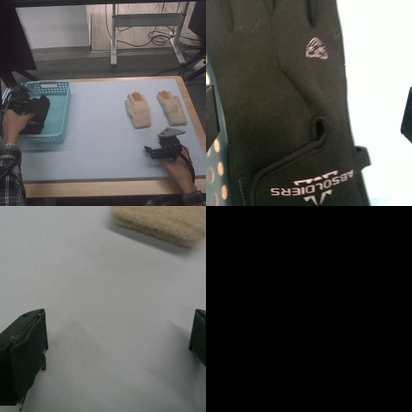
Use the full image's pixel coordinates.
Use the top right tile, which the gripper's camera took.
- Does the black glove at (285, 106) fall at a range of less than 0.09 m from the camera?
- nope
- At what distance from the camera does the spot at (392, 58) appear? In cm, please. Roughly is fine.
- 17 cm
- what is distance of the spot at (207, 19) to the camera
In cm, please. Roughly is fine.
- 13 cm
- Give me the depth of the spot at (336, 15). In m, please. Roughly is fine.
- 0.14 m
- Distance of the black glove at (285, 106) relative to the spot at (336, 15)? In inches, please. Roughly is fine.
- 3 in
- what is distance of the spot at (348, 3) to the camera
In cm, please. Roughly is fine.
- 17 cm
